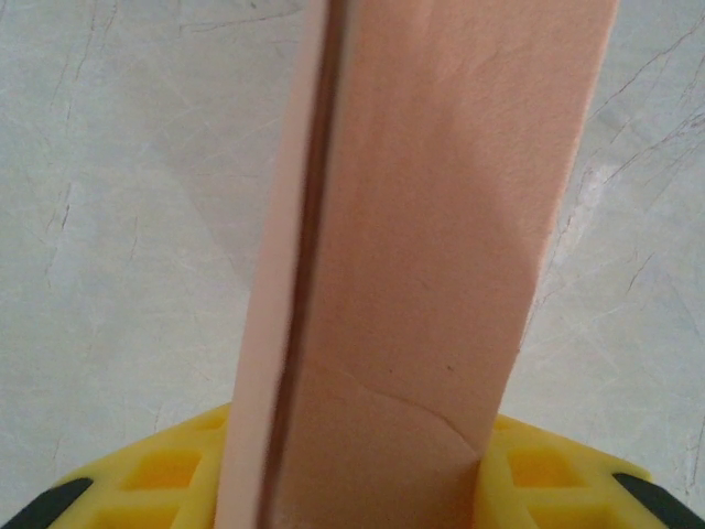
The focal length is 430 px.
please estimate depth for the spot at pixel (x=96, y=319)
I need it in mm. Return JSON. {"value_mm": 164}
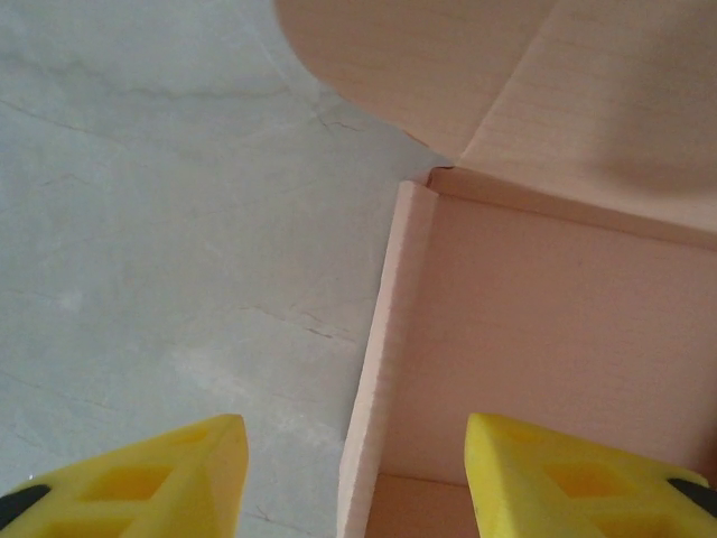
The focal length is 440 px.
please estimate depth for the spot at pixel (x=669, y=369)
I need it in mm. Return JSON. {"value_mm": 150}
